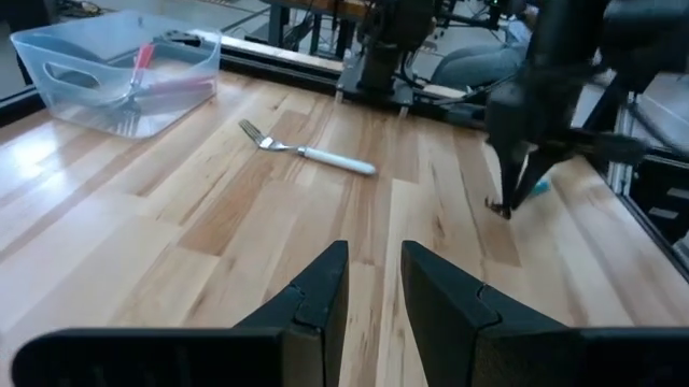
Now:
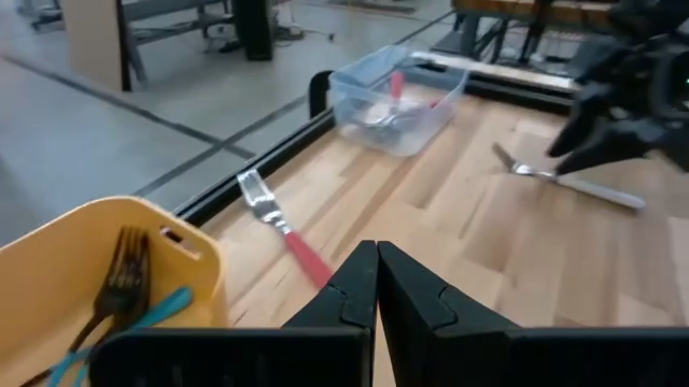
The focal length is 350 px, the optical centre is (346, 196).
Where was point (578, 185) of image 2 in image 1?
[322, 157]
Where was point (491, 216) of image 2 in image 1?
[225, 196]
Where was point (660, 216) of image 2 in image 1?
[388, 179]
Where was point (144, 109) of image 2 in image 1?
out of view
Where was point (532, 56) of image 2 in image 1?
[345, 51]
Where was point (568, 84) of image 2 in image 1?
[341, 66]
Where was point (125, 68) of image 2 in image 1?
out of view
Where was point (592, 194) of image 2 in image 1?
[334, 164]
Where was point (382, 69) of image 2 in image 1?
[130, 40]
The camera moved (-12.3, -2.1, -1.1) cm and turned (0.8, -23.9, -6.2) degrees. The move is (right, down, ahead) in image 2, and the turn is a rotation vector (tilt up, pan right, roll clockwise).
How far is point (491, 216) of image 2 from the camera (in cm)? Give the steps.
Same point in image 1: (225, 196)
Lens distortion: small
With the camera's turn undone = (225, 196) rotated by (-0.8, 23.9, 6.2) degrees = (376, 196)
Parallax in x = 376 - 491 = -115 px
Pixels from centre = 376 - 346 = 30 px
Depth = (focal length * move right - pixels from centre * move ahead) / parallax = (350 * (-12.3) - 30 * (-1.1)) / (-115) = (-4305 - (-33)) / (-115) = -4272 / (-115) = 37.1 cm
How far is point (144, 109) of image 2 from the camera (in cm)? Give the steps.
Same point in image 1: out of view, so can't triangulate
Estimated depth ≈ 253.3 cm
